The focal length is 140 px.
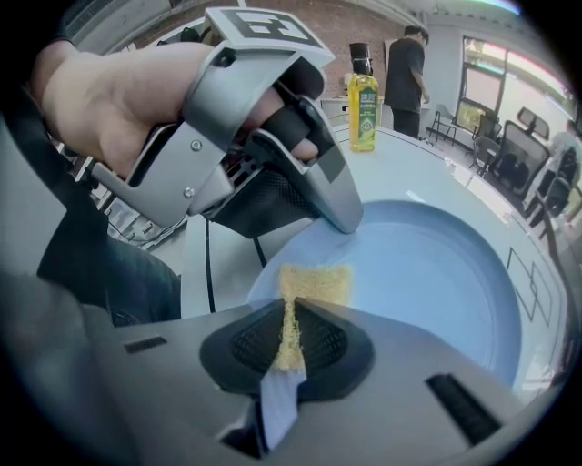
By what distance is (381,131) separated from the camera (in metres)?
0.309

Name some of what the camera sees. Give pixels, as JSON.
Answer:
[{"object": "yellow sponge", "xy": [316, 284]}, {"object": "plate", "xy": [446, 265]}, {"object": "person", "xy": [406, 65]}]

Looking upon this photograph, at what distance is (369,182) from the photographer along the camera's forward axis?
19.2cm

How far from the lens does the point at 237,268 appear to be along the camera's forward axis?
0.496ft

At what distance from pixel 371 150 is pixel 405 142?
13.7cm

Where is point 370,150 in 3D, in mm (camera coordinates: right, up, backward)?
(170, 169, -241)

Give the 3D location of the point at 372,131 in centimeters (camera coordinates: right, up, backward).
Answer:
(16.0, 19.2, -20.8)

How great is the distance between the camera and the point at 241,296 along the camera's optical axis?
13.1 centimetres

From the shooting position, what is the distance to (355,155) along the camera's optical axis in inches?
9.77

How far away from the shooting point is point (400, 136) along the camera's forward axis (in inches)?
10.95

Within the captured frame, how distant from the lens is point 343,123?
4.975 feet

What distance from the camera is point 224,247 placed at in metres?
0.175

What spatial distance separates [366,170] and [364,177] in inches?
0.86
